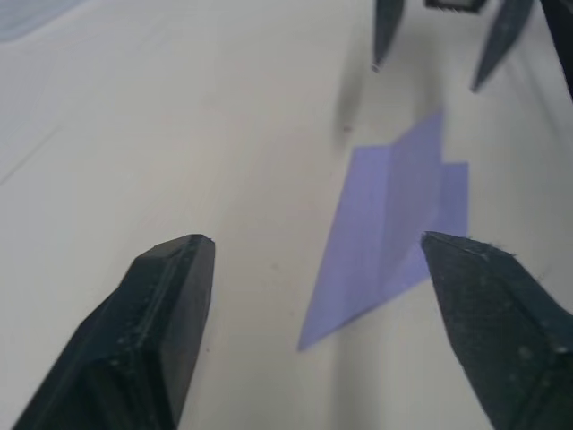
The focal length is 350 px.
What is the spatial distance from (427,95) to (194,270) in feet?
0.783

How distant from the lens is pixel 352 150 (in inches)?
9.09

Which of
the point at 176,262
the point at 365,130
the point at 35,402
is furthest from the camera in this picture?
the point at 365,130

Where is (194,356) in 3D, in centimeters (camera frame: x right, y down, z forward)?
(-2.0, 3.1, 7.6)

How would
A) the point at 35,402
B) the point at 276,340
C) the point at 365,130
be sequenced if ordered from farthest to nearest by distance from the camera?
1. the point at 365,130
2. the point at 276,340
3. the point at 35,402

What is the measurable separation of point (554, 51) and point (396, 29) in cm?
17.6

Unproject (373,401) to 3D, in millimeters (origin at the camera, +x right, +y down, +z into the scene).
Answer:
(35, 76, 141)

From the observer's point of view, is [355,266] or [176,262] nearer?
[176,262]

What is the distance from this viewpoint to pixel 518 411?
0.063m

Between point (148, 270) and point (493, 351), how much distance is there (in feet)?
0.230

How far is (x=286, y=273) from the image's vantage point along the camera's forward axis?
0.183 meters

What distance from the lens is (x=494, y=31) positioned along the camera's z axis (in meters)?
0.175

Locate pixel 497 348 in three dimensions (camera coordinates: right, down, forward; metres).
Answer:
(0.040, 0.026, 0.067)

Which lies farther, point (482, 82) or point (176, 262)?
point (482, 82)

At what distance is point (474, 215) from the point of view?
0.190 m

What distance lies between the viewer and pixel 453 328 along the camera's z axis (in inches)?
3.26

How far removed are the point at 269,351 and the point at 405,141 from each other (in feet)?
0.515

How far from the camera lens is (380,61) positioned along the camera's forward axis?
19.5cm

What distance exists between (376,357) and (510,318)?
99 mm

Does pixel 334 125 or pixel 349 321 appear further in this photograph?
pixel 334 125

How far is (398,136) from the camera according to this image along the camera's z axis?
23.5cm

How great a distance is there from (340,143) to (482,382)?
18.4cm

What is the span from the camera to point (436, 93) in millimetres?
257
